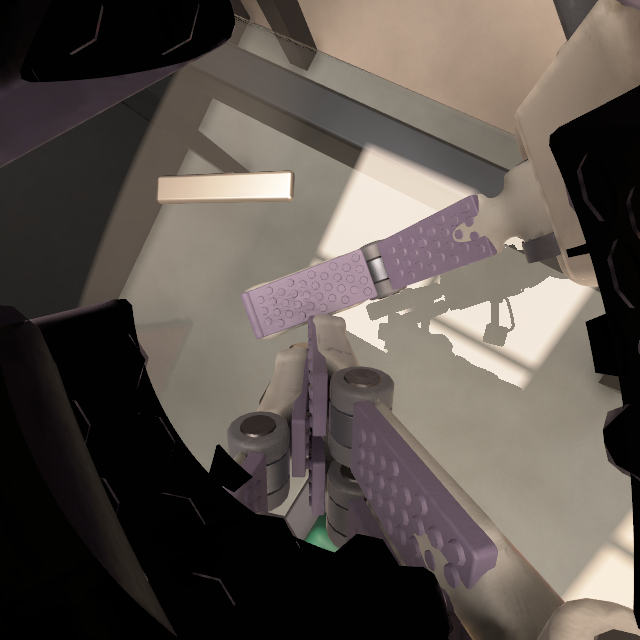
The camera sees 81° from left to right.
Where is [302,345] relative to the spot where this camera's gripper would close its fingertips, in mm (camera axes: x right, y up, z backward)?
(-9, 6, -136)

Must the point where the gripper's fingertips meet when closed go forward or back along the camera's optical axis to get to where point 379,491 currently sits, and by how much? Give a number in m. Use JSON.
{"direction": "back", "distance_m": 0.058}

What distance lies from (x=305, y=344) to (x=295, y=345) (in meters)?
0.02

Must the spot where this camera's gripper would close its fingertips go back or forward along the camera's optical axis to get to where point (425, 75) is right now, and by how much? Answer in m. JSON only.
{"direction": "forward", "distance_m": 0.845}

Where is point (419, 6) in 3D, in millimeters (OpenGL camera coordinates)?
(258, 814, -973)

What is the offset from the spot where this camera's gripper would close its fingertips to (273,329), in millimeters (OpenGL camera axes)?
(-14, 20, -10)

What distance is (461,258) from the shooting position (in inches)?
4.36

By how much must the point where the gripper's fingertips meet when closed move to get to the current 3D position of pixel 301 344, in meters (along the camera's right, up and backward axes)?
(-0.010, 0.007, -0.138)

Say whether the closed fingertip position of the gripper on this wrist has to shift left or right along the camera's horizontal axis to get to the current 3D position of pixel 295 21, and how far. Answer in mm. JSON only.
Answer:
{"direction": "left", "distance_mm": 56}

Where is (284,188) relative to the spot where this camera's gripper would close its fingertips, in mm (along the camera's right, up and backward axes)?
(-25, 130, -174)

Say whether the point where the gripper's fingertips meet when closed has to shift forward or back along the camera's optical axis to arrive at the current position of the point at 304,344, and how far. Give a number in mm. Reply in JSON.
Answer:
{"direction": "forward", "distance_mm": 142}

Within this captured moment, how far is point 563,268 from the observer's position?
0.325 feet

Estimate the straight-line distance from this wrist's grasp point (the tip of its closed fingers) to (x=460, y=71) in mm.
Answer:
1110

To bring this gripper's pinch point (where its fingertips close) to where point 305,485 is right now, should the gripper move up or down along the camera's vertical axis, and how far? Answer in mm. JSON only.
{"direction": "down", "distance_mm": 110}

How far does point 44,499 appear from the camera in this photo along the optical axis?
1.5 centimetres

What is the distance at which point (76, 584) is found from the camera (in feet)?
0.05

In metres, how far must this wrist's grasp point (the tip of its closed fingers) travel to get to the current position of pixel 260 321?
0.03

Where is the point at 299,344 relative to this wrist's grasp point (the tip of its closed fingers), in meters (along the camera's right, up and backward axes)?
(-0.011, 0.007, -0.135)
